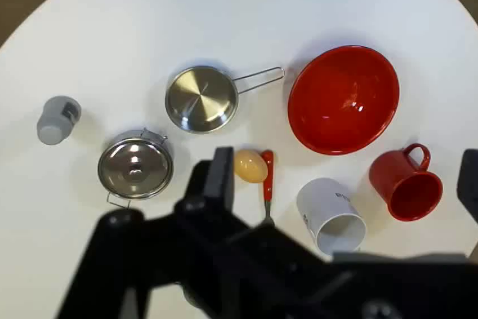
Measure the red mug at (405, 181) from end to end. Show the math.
Actual size ≈ 11.4 cm
Opposite edges: (393, 150), (420, 218)
Size in the image = √((420 − 393)² + (218 − 150)²) = 73 px
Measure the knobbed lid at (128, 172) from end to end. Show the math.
Actual size ≈ 9.7 cm
Opposite edges: (106, 188), (165, 148)
Size in the image = √((165 − 106)² + (188 − 148)²) = 71 px
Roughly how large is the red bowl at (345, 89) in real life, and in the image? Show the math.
Actual size ≈ 16.5 cm
Opposite edges: (301, 142), (385, 58)
Size in the image = √((385 − 301)² + (142 − 58)²) = 119 px
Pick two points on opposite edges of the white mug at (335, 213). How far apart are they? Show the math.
Actual size ≈ 7.6 cm
Opposite edges: (307, 228), (351, 205)
Size in the image = √((351 − 307)² + (228 − 205)²) = 50 px
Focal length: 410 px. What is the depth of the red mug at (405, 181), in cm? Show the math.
Depth = focal length × actual size ÷ size in the image = 410 × 11.4 ÷ 73 = 64.0 cm
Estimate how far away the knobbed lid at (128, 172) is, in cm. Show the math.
Depth = focal length × actual size ÷ size in the image = 410 × 9.7 ÷ 71 = 56.0 cm
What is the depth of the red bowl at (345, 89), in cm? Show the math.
Depth = focal length × actual size ÷ size in the image = 410 × 16.5 ÷ 119 = 56.8 cm
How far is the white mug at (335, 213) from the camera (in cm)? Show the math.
Depth = focal length × actual size ÷ size in the image = 410 × 7.6 ÷ 50 = 62.3 cm
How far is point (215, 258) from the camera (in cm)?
9.9
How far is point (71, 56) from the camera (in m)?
0.530
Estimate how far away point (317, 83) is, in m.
0.603
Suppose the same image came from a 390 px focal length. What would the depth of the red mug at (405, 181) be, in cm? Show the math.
Depth = focal length × actual size ÷ size in the image = 390 × 11.4 ÷ 73 = 60.9 cm
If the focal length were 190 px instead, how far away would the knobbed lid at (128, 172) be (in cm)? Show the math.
Depth = focal length × actual size ÷ size in the image = 190 × 9.7 ÷ 71 = 26.0 cm
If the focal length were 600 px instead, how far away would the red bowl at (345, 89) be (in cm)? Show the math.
Depth = focal length × actual size ÷ size in the image = 600 × 16.5 ÷ 119 = 83.2 cm
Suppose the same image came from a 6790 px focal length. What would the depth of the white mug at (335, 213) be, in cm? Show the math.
Depth = focal length × actual size ÷ size in the image = 6790 × 7.6 ÷ 50 = 1032.1 cm
